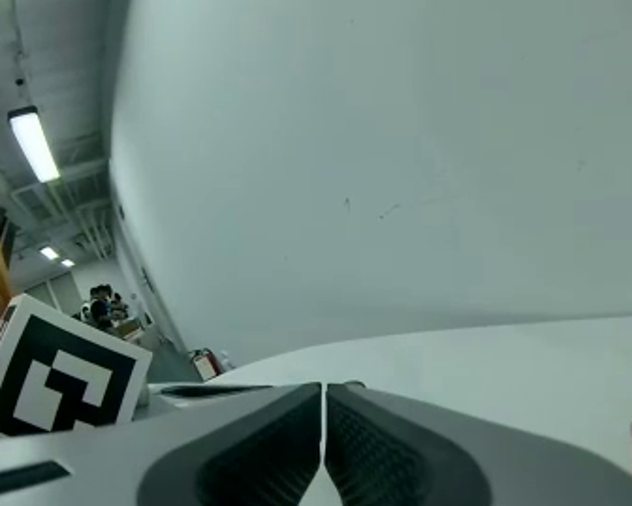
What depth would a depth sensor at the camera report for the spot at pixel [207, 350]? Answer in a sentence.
The picture puts the spot at pixel [207, 350] at a depth of 1852 mm.
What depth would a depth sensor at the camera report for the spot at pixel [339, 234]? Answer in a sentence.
The picture puts the spot at pixel [339, 234] at a depth of 504 mm.
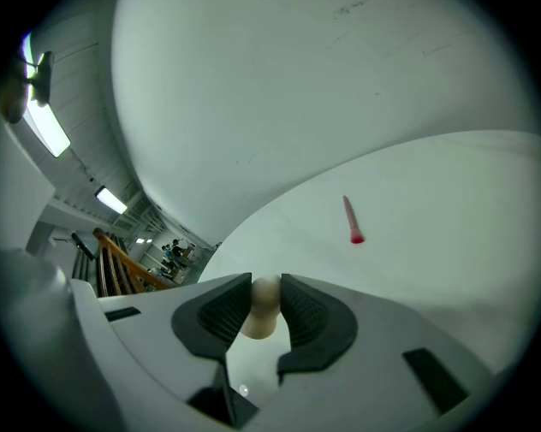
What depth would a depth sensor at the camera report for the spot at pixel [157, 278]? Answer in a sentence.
The picture puts the spot at pixel [157, 278] at a depth of 1986 mm.
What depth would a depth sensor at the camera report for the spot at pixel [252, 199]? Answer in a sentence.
The picture puts the spot at pixel [252, 199] at a depth of 678 mm.
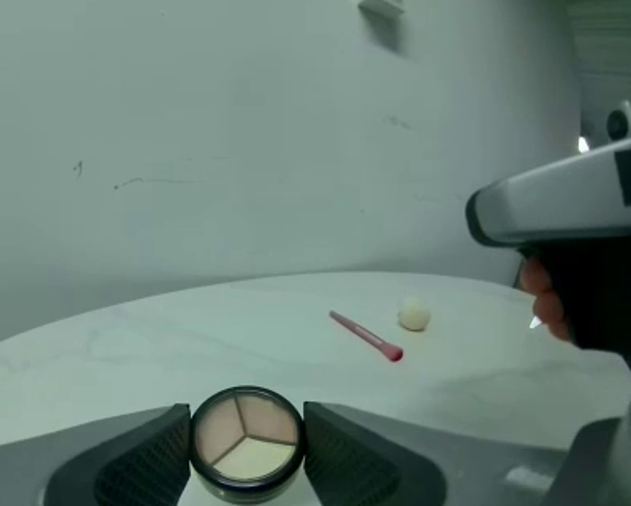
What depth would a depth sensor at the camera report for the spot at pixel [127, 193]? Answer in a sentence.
The picture puts the spot at pixel [127, 193] at a depth of 306 mm.
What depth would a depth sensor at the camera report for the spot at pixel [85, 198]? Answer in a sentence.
The picture puts the spot at pixel [85, 198] at a depth of 272 mm.
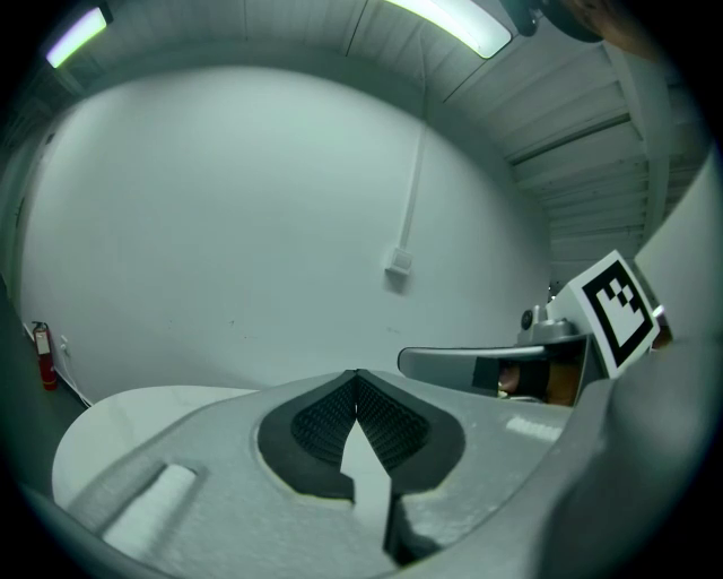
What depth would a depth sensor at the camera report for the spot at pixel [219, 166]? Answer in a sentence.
The picture puts the spot at pixel [219, 166] at a depth of 448 mm.
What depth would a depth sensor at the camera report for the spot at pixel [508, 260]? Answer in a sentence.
The picture puts the spot at pixel [508, 260] at a depth of 932 mm.
